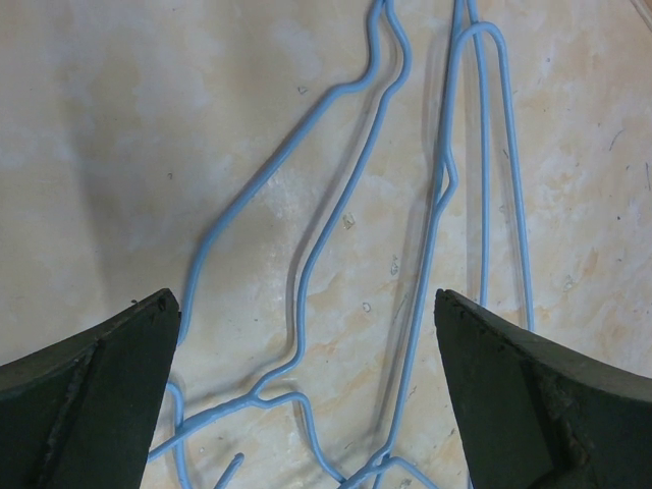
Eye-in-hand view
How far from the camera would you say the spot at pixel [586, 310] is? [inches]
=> approx. 12.8 inches
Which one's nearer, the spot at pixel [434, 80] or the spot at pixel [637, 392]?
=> the spot at pixel [637, 392]
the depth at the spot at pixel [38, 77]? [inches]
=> approx. 5.3 inches
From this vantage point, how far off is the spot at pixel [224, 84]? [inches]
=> approx. 6.5 inches
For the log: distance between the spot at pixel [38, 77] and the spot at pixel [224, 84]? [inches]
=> approx. 2.4 inches
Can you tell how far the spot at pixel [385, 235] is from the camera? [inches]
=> approx. 8.7 inches
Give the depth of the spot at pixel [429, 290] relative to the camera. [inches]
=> approx. 9.6 inches
